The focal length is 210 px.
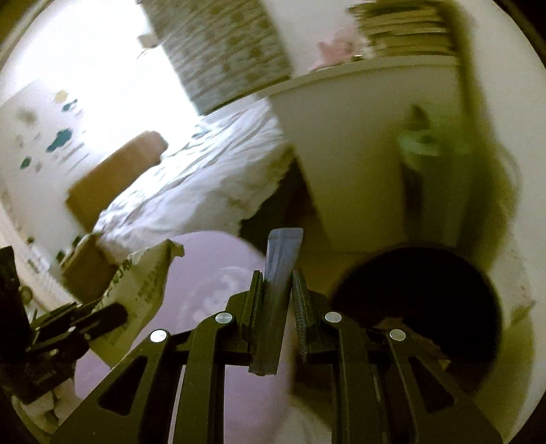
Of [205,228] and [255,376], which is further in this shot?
[205,228]

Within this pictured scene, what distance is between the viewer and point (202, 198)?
79.4cm

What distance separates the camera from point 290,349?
21.3cm

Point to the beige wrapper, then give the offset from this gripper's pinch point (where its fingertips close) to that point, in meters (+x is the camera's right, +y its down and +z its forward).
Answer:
[140, 287], offset (-0.105, 0.009, 0.007)

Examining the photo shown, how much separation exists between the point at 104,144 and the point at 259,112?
83.07 inches

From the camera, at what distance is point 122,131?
210.6 cm

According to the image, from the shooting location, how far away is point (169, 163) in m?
2.20

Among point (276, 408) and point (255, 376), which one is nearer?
point (276, 408)

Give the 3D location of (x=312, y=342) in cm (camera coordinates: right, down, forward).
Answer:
(1.6, 4.8, 7.9)

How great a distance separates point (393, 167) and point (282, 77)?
1518mm

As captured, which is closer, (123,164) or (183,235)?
(183,235)

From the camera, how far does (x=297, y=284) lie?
0.400ft

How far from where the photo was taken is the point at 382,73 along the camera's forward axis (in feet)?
1.28

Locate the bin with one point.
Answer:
(419, 293)

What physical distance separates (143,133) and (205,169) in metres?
2.05

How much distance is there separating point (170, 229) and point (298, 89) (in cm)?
62.7

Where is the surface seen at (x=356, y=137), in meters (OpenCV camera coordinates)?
(0.250, -0.272, 0.563)

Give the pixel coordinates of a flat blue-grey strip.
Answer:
(281, 259)

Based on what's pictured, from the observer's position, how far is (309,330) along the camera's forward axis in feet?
0.27

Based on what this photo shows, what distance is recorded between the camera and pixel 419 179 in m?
0.37
